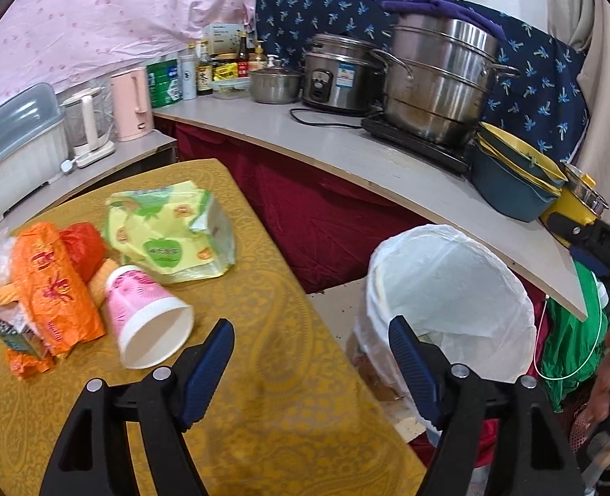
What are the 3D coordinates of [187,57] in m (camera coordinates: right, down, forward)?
(-0.453, -0.731, 0.716)

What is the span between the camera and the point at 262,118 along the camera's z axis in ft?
2.083

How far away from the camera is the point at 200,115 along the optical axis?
657mm

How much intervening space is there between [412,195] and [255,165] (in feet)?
1.499

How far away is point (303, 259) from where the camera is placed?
80.4 centimetres

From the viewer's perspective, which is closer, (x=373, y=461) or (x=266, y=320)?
(x=373, y=461)

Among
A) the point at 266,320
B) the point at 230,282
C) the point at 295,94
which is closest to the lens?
the point at 266,320

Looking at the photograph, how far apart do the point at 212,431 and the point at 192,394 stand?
5.72 inches

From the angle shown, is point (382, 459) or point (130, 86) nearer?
point (382, 459)

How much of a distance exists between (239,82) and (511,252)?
3.087 ft

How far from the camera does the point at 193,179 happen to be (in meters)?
0.434

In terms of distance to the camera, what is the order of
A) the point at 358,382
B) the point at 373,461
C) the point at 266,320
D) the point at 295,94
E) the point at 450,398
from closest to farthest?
1. the point at 450,398
2. the point at 373,461
3. the point at 358,382
4. the point at 266,320
5. the point at 295,94

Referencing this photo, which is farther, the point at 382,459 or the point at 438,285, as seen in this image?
the point at 438,285

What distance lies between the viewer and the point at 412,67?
41.9 cm

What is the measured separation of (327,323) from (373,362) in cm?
26.8

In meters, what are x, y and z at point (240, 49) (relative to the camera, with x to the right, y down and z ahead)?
(-0.291, -0.884, 0.872)

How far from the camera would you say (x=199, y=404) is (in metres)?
0.071

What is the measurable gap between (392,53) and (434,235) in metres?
0.443

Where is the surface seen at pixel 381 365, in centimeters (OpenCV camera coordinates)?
(8.0, 12.3, 24.1)

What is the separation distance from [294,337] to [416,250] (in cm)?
22.9

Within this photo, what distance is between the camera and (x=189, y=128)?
2.225ft

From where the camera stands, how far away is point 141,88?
1.853 feet

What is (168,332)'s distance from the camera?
7.85 inches
